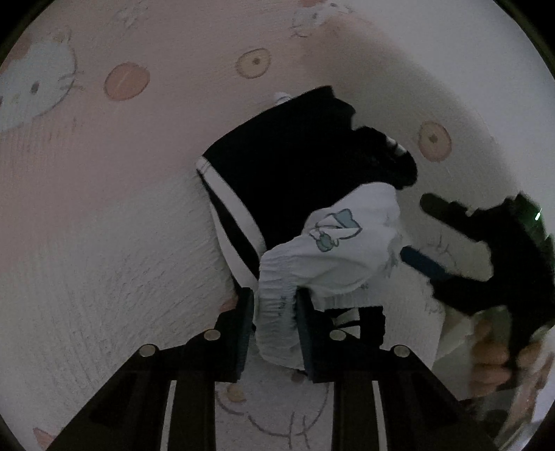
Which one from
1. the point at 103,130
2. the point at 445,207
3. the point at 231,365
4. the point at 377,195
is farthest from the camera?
the point at 103,130

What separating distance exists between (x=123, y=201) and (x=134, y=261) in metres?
0.062

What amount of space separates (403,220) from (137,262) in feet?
1.057

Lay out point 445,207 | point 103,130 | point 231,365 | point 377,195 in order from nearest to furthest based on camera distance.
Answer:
1. point 231,365
2. point 445,207
3. point 377,195
4. point 103,130

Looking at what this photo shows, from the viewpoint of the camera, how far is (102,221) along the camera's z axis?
0.142 m

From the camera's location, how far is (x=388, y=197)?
0.120 m

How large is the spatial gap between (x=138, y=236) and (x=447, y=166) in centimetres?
36.0

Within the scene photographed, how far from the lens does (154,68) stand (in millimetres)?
219

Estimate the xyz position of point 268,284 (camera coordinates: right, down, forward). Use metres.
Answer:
(-0.005, 0.033, 0.118)

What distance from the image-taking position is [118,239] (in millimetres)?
144

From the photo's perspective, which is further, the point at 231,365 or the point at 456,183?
the point at 456,183

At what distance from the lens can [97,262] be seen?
12.5 cm

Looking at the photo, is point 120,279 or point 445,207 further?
point 120,279

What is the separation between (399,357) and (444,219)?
0.076 m

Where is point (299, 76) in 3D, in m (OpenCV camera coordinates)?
(0.042, -0.278, 0.331)

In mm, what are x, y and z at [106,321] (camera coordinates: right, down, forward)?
(-122, 67, 106)

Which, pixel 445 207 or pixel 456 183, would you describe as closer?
pixel 445 207

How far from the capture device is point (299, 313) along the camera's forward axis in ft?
0.331

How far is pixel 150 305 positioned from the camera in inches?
5.17

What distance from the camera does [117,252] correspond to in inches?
5.44

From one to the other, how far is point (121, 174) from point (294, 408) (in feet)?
0.888

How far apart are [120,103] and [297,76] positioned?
0.994ft

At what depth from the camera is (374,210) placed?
118 millimetres
